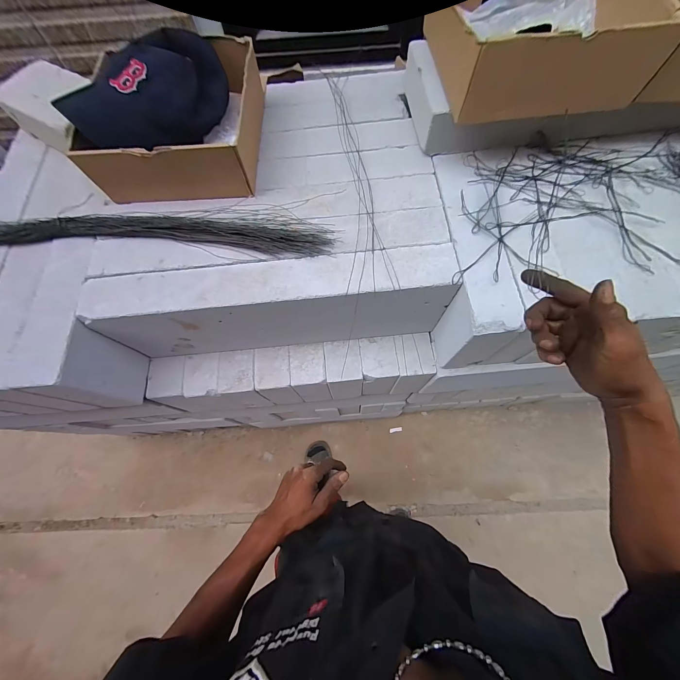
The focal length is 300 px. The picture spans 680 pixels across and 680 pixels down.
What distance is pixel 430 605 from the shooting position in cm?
24.9

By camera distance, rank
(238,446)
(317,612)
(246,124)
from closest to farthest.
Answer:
(317,612) < (246,124) < (238,446)

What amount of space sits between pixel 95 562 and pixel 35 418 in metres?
0.888

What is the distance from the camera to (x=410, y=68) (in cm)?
55.2

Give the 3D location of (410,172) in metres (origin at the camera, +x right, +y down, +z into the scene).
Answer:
(0.126, -0.300, 0.542)

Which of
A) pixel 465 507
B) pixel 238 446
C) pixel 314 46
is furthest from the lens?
pixel 238 446

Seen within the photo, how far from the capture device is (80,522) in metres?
1.320

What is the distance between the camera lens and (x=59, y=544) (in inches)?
50.91

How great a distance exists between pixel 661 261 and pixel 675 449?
0.343 meters

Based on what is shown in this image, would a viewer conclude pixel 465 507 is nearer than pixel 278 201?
No

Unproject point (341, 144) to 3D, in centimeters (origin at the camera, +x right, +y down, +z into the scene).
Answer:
(0.3, -35.8, 55.4)

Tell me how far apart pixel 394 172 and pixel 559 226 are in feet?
0.928

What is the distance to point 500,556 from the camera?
1.140 metres

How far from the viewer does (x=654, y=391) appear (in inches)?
9.81

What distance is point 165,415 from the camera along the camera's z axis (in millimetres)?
958

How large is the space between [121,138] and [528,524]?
5.377 ft

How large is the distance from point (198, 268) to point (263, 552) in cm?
41.7

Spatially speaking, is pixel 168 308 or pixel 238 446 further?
pixel 238 446

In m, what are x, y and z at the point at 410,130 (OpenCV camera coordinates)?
(0.134, -0.398, 0.576)

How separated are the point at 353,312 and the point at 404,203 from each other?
0.286 metres

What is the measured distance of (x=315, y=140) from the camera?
1.889 feet

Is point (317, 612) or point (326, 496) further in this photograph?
point (326, 496)

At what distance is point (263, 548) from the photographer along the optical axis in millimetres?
394
